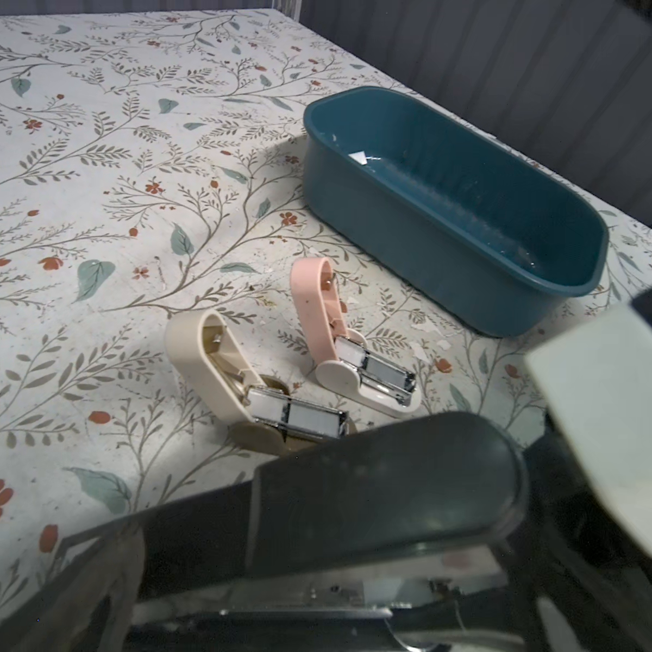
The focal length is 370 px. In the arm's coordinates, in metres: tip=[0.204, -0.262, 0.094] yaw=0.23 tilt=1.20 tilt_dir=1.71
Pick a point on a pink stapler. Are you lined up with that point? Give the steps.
Pink stapler: at (353, 372)
Going straight down, the gripper lands at: (276, 590)
Offset right in the picture ≈ 0.033 m
Offset up in the picture ≈ 0.092 m
Picture right, in the arm's axes = (cos(yaw), sin(yaw)) = (cos(0.23), sin(0.23)) = (0.974, 0.228)
Picture up, in the arm's axes = (-sin(yaw), cos(yaw)) = (-0.228, 0.974)
Move = offset right × picture right + offset up × picture up = 0.033 × (0.974, 0.228) + 0.092 × (-0.228, 0.974) = (0.011, 0.097) m
New position = tip + move = (0.204, -0.262) + (0.011, 0.097) = (0.215, -0.165) m
Length of the move = √(0.011² + 0.097²) = 0.098 m
Lined up (within 0.02 m)? 0.098 ≥ 0.02, so no
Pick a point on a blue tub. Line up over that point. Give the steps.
Blue tub: at (418, 166)
Going straight down, the gripper lands at: (276, 590)
Offset right in the picture ≈ 0.117 m
Offset up in the picture ≈ 0.337 m
Picture right, in the arm's axes = (cos(yaw), sin(yaw)) = (cos(0.23), sin(0.23)) = (0.974, 0.228)
Picture up, in the arm's axes = (-sin(yaw), cos(yaw)) = (-0.228, 0.974)
Move = offset right × picture right + offset up × picture up = 0.117 × (0.974, 0.228) + 0.337 × (-0.228, 0.974) = (0.037, 0.355) m
New position = tip + move = (0.204, -0.262) + (0.037, 0.355) = (0.241, 0.093) m
Length of the move = √(0.037² + 0.355²) = 0.357 m
Lined up to begin with (within 0.02 m)? 0.357 ≥ 0.02, so no
